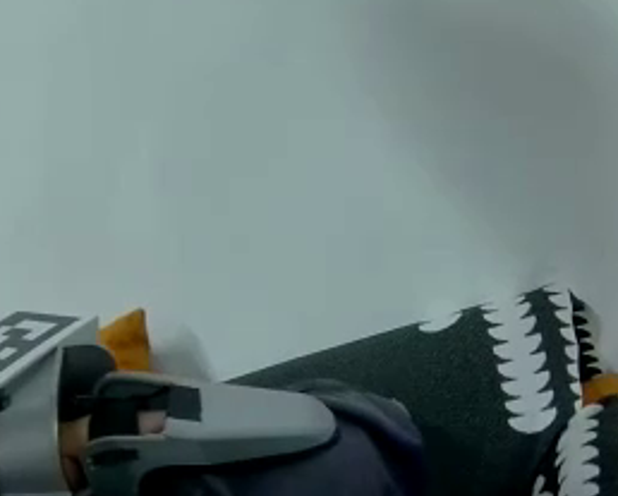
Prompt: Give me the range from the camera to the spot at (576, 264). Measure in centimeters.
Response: I'd estimate 31.0 cm.

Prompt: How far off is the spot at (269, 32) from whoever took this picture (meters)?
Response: About 0.392 m.

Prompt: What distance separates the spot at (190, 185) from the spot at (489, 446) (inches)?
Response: Somewhere around 17.5 in.

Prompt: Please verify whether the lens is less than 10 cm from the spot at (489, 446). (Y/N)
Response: N.

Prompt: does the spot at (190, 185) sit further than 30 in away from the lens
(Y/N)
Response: N.

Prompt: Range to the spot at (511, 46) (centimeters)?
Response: I'd say 30.9 cm.

